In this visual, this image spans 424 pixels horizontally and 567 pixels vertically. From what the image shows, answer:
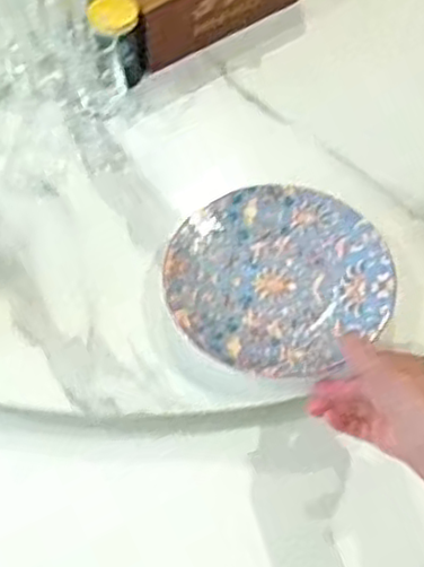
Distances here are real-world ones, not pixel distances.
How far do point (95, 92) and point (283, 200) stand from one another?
252 mm

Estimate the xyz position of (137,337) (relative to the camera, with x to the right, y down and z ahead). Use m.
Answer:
(-0.069, 0.050, 0.694)

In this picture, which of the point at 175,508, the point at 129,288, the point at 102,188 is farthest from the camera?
the point at 102,188

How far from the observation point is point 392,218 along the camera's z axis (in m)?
0.775

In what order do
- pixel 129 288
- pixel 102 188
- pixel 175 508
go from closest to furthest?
pixel 175 508 < pixel 129 288 < pixel 102 188

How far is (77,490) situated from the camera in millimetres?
657

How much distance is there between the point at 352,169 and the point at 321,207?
0.075m

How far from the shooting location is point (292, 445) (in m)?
0.668

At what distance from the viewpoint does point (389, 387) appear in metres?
0.549

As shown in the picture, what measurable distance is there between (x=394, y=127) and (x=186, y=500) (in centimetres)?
43.3

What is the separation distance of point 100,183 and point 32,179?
0.071m

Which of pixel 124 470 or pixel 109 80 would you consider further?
pixel 109 80

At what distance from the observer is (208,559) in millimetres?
627

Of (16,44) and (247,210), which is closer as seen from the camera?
(247,210)

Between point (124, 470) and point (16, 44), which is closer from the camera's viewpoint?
point (124, 470)

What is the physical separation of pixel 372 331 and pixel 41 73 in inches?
18.65

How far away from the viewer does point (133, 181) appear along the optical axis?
80.5 cm

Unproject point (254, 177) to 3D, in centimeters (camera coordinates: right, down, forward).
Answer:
(4.4, -10.8, 80.6)

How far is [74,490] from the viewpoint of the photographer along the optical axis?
2.157ft

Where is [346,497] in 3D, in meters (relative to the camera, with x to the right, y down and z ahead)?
(0.117, 0.186, 0.643)

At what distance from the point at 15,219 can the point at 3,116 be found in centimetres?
13.4

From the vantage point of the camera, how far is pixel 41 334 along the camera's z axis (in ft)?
2.287

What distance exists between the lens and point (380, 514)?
0.637 meters
